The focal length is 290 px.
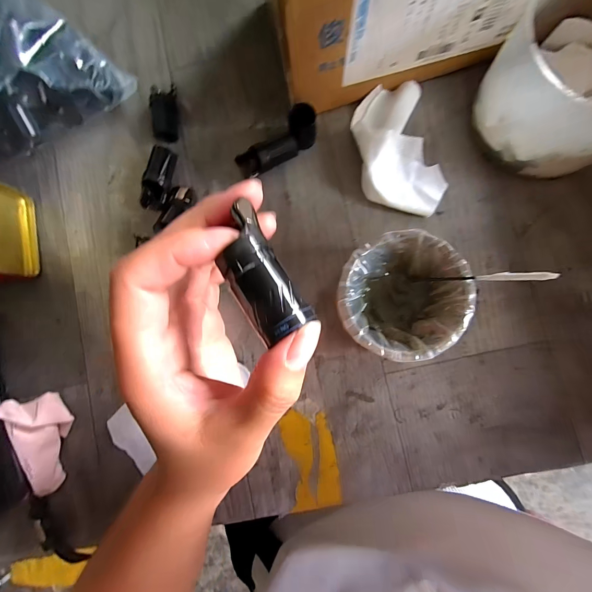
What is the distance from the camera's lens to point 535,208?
23.8cm

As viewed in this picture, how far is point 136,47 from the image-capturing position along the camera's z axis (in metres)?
0.278

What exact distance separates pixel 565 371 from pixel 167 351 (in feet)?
0.922

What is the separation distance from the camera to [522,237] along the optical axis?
23.7cm

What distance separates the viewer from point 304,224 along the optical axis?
25.5 centimetres

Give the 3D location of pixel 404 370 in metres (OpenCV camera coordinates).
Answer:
(0.087, 0.060, 0.237)

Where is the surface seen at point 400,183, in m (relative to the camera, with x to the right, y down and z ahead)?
(0.086, -0.092, 0.242)

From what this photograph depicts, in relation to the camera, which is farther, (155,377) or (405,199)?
(405,199)

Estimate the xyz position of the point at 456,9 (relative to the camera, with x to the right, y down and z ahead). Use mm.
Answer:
(105, -188, 193)

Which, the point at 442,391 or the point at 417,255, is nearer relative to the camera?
the point at 417,255

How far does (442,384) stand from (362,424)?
72 mm

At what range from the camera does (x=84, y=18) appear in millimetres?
282

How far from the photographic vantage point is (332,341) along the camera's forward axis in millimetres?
244

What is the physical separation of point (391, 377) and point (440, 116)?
0.225 meters

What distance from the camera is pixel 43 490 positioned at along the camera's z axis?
9.56 inches

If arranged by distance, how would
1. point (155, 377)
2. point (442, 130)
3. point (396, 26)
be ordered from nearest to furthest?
point (155, 377)
point (396, 26)
point (442, 130)

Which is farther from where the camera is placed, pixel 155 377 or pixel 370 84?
pixel 370 84

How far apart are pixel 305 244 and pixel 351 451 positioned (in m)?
0.175

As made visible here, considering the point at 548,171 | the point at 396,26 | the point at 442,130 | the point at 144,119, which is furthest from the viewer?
the point at 144,119

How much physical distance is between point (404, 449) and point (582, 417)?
0.134 meters

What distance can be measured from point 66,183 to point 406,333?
0.329 metres

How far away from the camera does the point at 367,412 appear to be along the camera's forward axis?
0.238m

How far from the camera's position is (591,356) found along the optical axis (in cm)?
22.4
